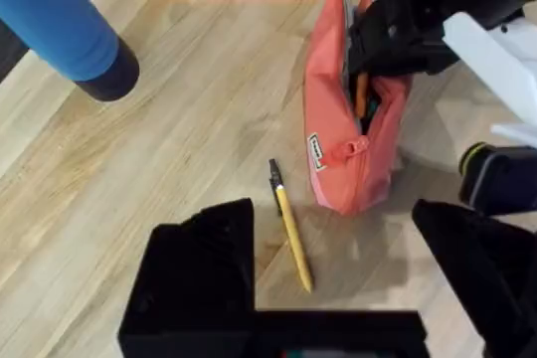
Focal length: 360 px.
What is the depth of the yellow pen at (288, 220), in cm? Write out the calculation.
Actual span ≈ 14.7 cm
Edge pixels: (270, 160), (310, 292)
Span in pixels = √((310 − 270)² + (292 − 160)²) = 138 px
Depth = focal length × actual span / span in pixels = 360 × 14.7 / 138 = 38.3 cm
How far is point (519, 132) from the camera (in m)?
0.186
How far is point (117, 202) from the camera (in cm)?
41.9
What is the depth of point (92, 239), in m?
0.414
